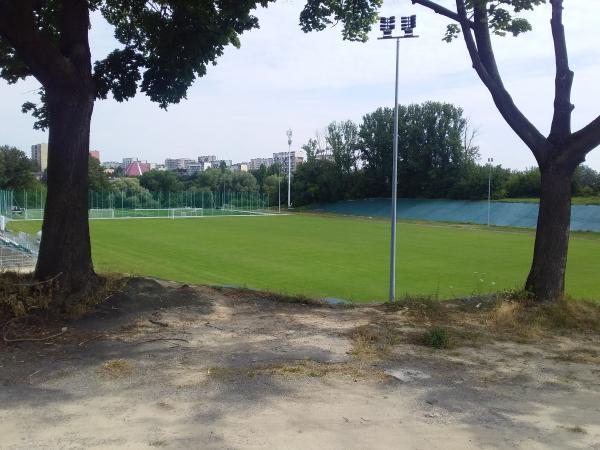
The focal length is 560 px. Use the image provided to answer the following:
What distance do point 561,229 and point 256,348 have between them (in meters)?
6.04

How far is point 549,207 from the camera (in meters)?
9.95

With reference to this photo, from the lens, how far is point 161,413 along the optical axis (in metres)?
5.04

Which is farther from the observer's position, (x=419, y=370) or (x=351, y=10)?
(x=351, y=10)

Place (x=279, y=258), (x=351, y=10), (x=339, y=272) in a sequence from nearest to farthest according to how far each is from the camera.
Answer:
(x=351, y=10), (x=339, y=272), (x=279, y=258)

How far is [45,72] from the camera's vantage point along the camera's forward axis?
27.9ft

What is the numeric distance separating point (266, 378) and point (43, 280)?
445 cm

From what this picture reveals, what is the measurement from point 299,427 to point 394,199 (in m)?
14.4

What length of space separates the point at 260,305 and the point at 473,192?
72860 millimetres

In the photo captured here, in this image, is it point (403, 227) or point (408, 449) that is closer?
point (408, 449)

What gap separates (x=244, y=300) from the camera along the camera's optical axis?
32.7 feet

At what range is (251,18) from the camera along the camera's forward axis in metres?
12.1

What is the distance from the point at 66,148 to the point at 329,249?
28.5 m

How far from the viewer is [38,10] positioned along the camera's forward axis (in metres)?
11.3

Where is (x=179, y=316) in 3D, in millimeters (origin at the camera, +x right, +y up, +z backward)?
(-1840, -1397, -8602)

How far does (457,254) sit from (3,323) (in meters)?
31.0

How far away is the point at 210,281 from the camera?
77.6 feet

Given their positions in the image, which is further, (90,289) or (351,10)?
(351,10)

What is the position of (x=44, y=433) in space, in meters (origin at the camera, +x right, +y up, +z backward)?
(-2.09, -1.71, -4.61)

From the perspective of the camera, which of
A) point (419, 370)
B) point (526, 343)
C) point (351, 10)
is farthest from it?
point (351, 10)

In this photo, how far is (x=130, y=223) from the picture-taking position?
2383 inches

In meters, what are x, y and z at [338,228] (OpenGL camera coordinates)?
(3.79, -0.34, -55.44)

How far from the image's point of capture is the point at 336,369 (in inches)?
249
